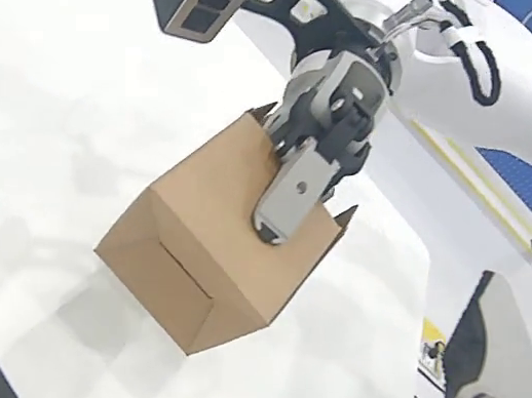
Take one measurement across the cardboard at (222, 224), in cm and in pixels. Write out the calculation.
Physical span: about 8.3 cm
Opposite edges: (174, 168), (288, 300)
Span in pixels = sqrt((288 - 174)^2 + (300 - 168)^2) = 174 px
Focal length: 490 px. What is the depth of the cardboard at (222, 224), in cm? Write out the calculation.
Depth = focal length * physical span / span in pixels = 490 * 8.3 / 174 = 23.4 cm
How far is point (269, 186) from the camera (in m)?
0.25
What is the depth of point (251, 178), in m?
0.25
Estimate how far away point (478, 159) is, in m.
2.94
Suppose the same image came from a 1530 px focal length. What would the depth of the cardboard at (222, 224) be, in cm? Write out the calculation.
Depth = focal length * physical span / span in pixels = 1530 * 8.3 / 174 = 73.0 cm
